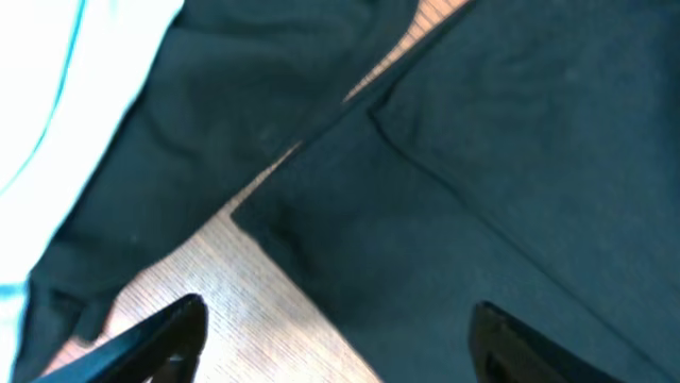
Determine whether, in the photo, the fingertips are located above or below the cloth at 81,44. below
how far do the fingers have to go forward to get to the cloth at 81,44 102 millimetres
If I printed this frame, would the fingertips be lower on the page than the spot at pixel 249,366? no
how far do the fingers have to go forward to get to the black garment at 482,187 104 millimetres
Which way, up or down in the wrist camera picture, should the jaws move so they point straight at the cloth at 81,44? up
